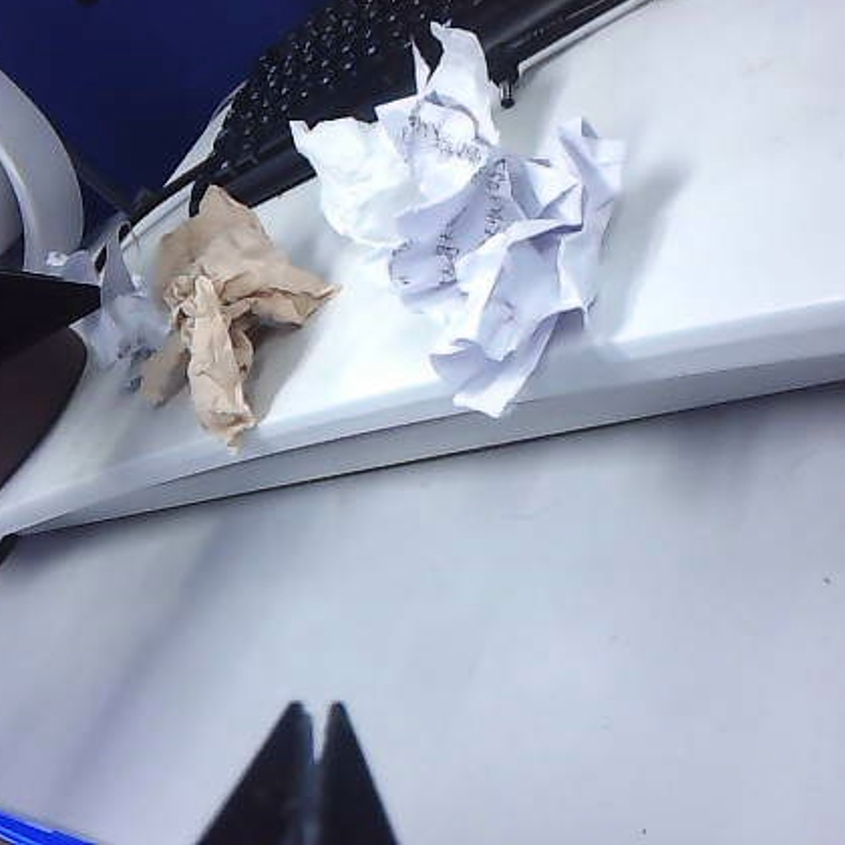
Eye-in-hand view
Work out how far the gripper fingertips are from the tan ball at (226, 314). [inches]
The gap is 11 in.
